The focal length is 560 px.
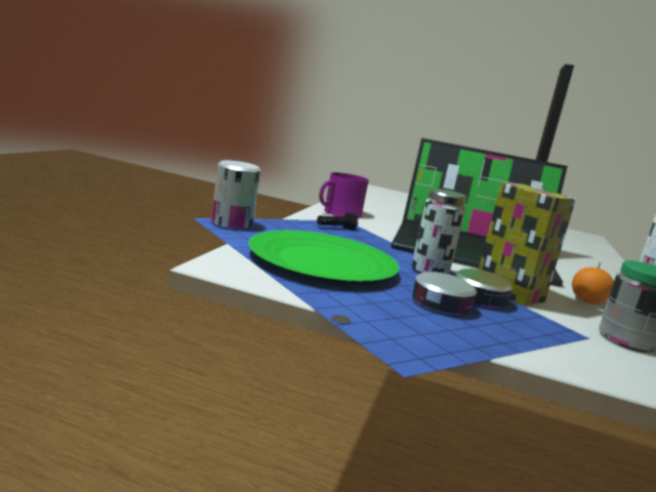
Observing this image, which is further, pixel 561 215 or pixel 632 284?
pixel 561 215

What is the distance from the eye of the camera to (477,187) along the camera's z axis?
3.932 ft

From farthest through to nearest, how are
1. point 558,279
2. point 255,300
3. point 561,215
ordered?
point 558,279
point 561,215
point 255,300

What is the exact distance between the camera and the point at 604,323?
2.529 feet

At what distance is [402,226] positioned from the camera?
1.186 meters

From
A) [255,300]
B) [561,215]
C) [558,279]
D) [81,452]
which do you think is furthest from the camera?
[81,452]

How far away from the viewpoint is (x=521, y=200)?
840mm

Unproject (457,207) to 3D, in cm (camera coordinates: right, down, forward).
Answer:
(20.4, -6.0, 87.4)

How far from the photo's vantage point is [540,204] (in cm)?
81.6

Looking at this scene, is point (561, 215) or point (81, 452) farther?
point (81, 452)

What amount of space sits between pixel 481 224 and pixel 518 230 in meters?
0.353

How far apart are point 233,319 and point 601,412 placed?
90.40 inches

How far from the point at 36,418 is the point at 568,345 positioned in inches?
66.80

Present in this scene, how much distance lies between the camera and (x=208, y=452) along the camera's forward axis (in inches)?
69.97

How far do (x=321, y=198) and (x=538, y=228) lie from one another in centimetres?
50.4

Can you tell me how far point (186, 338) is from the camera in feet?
8.154

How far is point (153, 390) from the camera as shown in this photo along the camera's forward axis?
81.01 inches

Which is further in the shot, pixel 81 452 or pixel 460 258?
pixel 81 452

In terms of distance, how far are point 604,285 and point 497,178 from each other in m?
0.375

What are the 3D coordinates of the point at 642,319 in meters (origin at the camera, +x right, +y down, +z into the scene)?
(0.411, 0.096, 0.729)

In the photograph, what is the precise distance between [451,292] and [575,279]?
0.993 ft

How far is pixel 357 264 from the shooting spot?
885 millimetres

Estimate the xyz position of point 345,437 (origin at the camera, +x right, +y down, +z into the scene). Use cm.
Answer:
(6.4, 68.2, 198.5)
